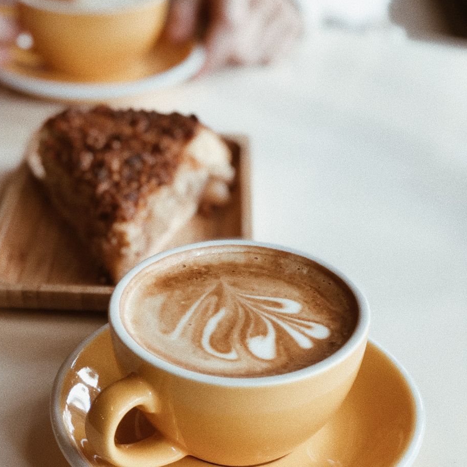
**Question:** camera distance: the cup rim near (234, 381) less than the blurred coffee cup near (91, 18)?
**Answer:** yes

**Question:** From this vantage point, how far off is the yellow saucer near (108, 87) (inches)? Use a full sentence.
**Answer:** The distance from the camera to the yellow saucer near (108, 87) is 27.3 inches.

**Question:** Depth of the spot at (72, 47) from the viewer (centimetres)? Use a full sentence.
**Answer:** Relative to the camera, the spot at (72, 47) sits at a depth of 69.8 centimetres.

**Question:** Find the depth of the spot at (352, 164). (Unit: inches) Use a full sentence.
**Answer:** The z-distance from the camera to the spot at (352, 164) is 25.0 inches.

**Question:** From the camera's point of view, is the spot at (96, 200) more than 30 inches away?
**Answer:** no

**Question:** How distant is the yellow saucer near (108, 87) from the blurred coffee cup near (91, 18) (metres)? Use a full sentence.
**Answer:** The distance separating the blurred coffee cup near (91, 18) and the yellow saucer near (108, 87) is roughly 0.046 metres.

